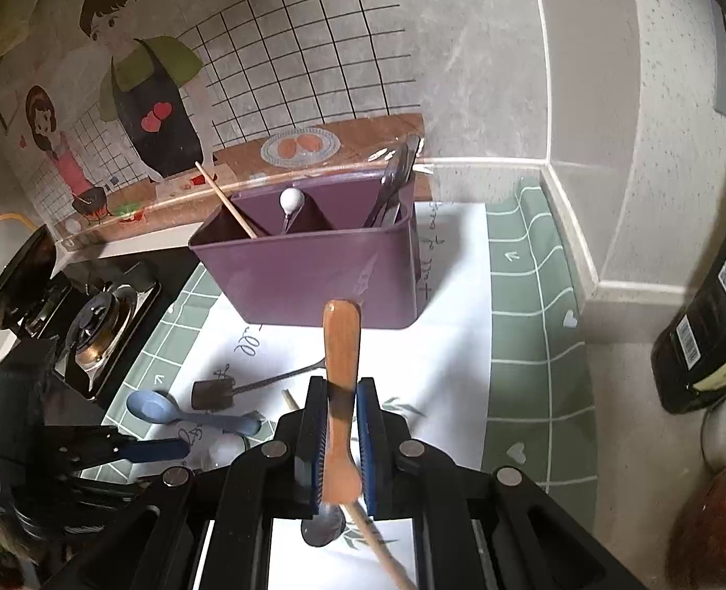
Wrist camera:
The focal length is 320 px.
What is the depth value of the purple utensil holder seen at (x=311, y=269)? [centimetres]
23.8
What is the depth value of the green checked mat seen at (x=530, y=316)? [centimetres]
25.0
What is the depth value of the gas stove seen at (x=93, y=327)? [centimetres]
34.2
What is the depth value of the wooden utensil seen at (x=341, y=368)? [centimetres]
11.7
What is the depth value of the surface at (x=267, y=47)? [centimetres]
28.1
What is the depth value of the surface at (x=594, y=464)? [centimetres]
14.1
